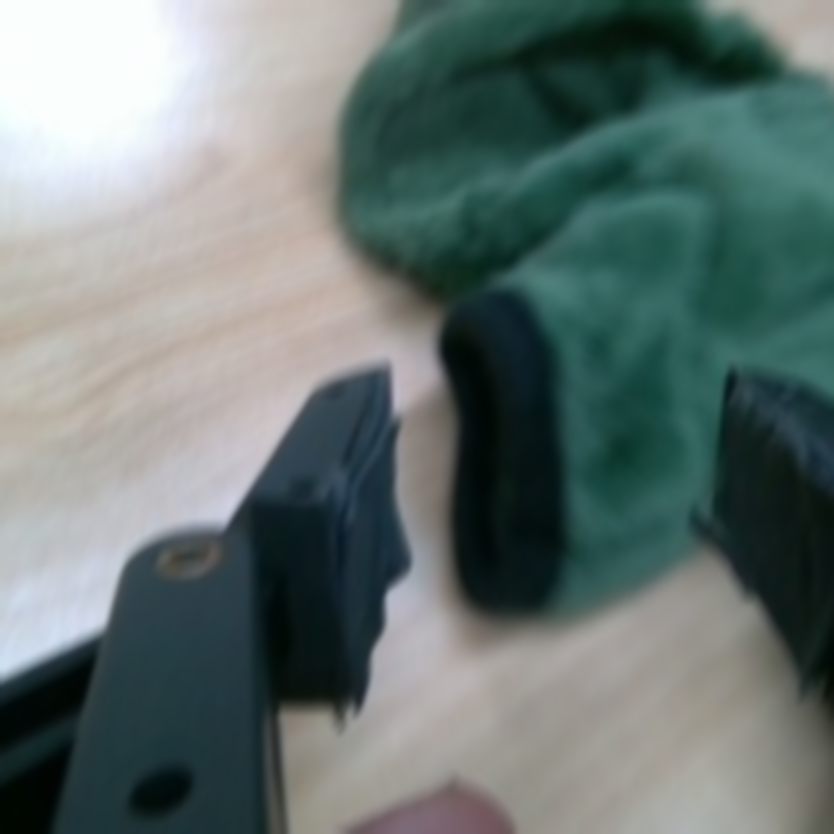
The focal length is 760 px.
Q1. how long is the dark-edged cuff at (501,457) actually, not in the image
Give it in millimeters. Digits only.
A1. 55

